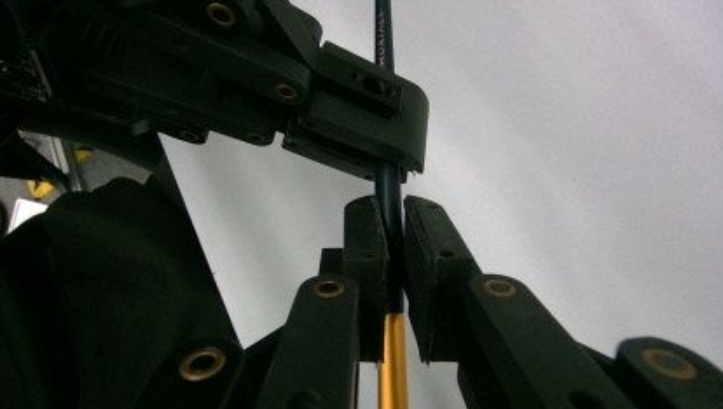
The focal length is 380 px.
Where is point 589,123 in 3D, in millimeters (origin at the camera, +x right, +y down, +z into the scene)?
(108, -39, 181)

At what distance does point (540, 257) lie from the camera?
18.0 centimetres

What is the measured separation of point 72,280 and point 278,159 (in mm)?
220

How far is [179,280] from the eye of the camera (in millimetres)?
311

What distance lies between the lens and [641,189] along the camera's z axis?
0.559ft

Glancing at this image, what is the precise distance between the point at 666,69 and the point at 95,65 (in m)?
0.222

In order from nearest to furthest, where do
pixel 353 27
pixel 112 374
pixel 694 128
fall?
pixel 694 128
pixel 353 27
pixel 112 374

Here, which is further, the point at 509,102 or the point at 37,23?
the point at 509,102

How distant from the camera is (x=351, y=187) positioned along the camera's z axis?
21.7 cm

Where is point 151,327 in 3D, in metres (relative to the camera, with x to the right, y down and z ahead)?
(-0.165, 0.096, 0.293)

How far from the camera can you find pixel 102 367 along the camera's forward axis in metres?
0.285

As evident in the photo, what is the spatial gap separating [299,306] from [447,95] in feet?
0.559

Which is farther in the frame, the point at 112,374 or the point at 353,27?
the point at 112,374

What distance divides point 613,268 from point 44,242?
42.1 cm

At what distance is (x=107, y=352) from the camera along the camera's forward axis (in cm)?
28.8

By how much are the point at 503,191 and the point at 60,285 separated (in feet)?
1.144

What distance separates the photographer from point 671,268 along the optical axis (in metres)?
0.163

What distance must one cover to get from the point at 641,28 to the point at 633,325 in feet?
0.448

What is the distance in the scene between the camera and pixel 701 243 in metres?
0.161

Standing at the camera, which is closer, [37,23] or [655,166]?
[37,23]

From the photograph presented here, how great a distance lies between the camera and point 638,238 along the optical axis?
0.168m

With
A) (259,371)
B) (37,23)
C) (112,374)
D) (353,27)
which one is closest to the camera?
(259,371)

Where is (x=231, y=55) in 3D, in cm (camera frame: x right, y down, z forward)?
(-2.9, -3.3, 8.3)
